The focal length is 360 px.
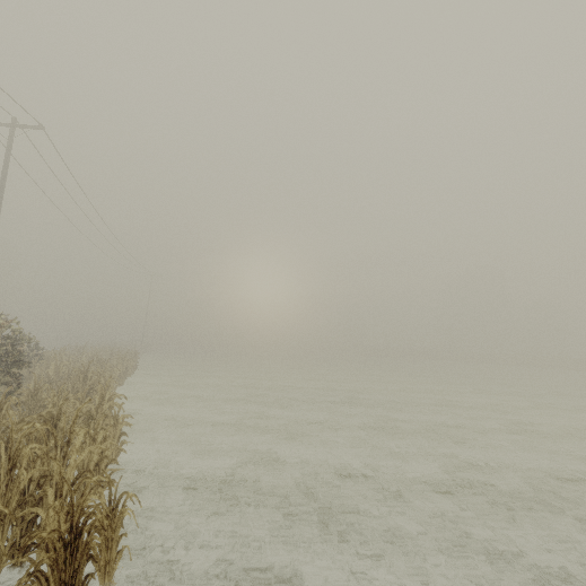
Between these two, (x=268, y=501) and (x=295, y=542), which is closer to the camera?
(x=295, y=542)

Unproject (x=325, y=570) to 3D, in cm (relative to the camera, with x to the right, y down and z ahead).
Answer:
(42, 379, 501)

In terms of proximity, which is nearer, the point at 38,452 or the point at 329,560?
the point at 38,452

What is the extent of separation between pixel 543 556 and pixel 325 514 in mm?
3292

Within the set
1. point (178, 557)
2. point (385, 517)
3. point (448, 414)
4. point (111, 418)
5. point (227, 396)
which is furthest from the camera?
point (227, 396)

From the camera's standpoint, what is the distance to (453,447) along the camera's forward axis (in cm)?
1144

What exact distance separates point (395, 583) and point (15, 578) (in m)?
4.83

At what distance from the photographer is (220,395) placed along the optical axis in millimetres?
18872

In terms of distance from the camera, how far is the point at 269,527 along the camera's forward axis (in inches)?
237

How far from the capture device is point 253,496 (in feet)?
23.5

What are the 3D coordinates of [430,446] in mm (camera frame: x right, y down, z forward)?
(4140, 4699, 11428)

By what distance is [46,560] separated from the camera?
313 cm

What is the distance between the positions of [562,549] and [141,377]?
24.7 meters

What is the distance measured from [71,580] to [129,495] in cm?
101

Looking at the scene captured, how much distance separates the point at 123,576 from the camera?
453 cm

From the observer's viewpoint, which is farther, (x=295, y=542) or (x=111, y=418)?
(x=111, y=418)

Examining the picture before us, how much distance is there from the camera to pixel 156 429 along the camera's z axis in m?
11.7

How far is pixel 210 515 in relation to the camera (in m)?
6.28

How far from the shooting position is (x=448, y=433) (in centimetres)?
1327

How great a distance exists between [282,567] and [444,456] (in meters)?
7.04

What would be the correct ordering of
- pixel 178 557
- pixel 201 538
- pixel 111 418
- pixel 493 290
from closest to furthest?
pixel 178 557 → pixel 201 538 → pixel 111 418 → pixel 493 290

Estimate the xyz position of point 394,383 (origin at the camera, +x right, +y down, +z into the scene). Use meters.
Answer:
(8.07, 7.36, 30.04)
